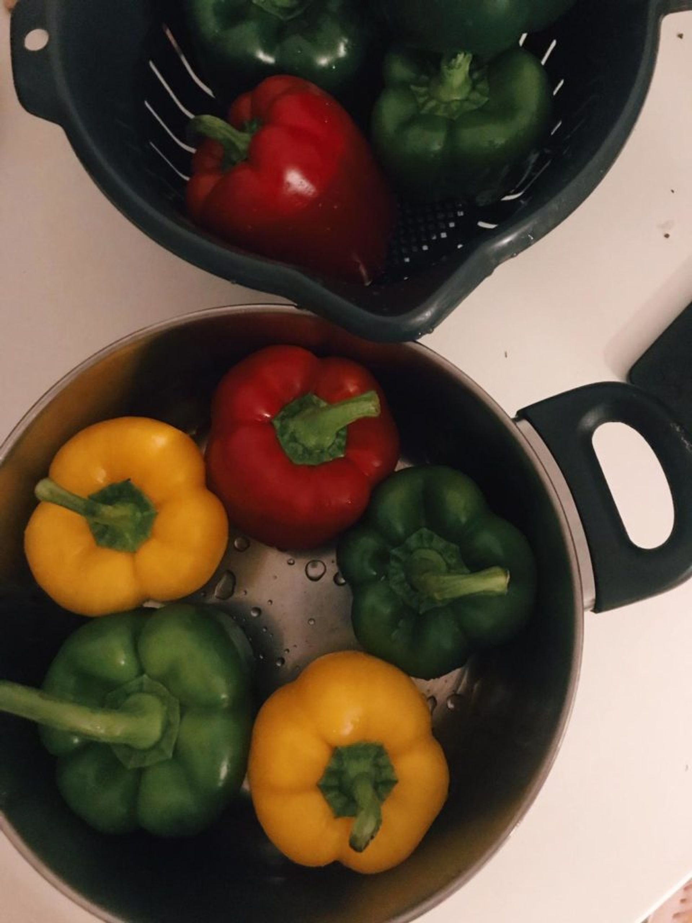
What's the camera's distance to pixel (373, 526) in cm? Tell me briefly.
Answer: I'd estimate 53.1 cm.
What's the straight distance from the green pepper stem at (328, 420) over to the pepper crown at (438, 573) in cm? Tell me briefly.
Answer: I'd say 7.6 cm.
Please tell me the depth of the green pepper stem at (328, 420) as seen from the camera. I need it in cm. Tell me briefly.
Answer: Close to 49.2 cm.
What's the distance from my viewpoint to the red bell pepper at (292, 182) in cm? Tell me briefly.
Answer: 50.3 cm from the camera.
